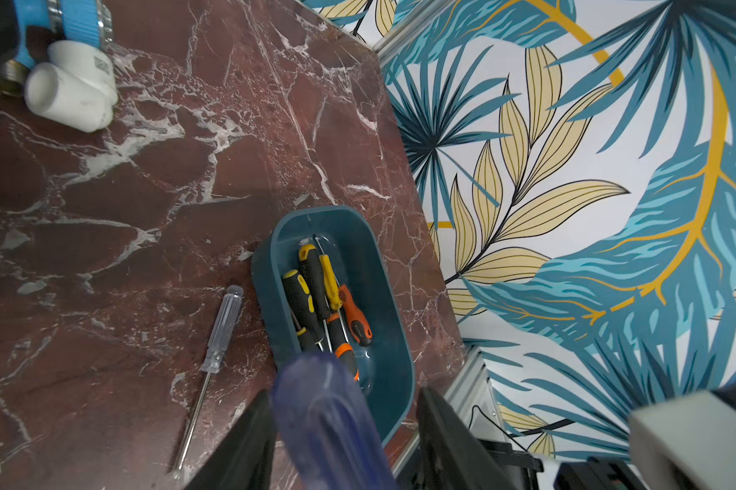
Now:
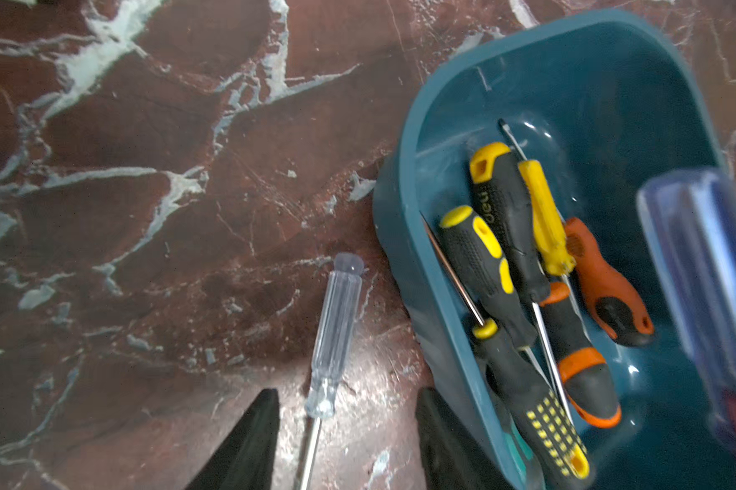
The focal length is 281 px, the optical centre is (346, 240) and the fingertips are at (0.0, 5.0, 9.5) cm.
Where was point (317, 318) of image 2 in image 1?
[213, 320]
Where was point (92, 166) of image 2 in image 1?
[89, 216]
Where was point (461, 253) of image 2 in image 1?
[291, 291]
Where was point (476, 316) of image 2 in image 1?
[297, 324]
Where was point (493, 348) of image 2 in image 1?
[304, 341]
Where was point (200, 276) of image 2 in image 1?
[146, 288]
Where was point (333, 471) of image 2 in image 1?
[211, 414]
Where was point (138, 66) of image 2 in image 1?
[130, 170]
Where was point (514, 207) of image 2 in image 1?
[316, 273]
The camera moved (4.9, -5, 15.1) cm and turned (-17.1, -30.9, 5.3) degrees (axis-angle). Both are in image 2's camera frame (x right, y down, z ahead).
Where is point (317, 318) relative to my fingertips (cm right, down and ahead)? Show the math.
Same point in image 1: (213, 320)
Lens distortion: small
Corrected for the turn = (213, 320) rotated by (17.1, 30.9, -5.3) degrees = (379, 233)
Parallax in y = 233 - 318 = -85 px
Pixels from centre = 233 - 240 = -7 px
Depth = (focal length · move down - pixels from centre · move ahead) / parallax = (281 · (-5) - (-7) · 15.1) / (-85) = (-1405 - (-105.7)) / (-85) = -1299.3 / (-85) = 15.3 cm
Right of the camera ≈ -1.6 cm
Down from the camera ≈ 3.9 cm
Offset = (right, down, depth) - fingertips = (-1.6, 3.9, 15.3) - (0.0, 5.0, 9.5) = (-1.6, -1.1, 5.8) cm
Between the fingers? no
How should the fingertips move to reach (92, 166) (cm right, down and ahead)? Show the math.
Same point in image 1: (89, 216)
Lens distortion: small
Corrected for the turn = (89, 216) rotated by (17.1, 30.9, -5.3) degrees = (279, 156)
Parallax in x = 279 - 92 = 187 px
Pixels from centre = 279 - 346 = -67 px
Depth = (focal length · move right - pixels from centre · move ahead) / parallax = (281 · 4.9 - (-67) · 15.1) / 187 = (1376.9 - (-1011.7)) / 187 = 2388.6 / 187 = 12.8 cm
Right of the camera ≈ -11.7 cm
Down from the camera ≈ -3.2 cm
Offset = (right, down, depth) - fingertips = (-11.7, -3.2, 12.8) - (0.0, 5.0, 9.5) = (-11.7, -8.2, 3.3) cm
Between the fingers? no
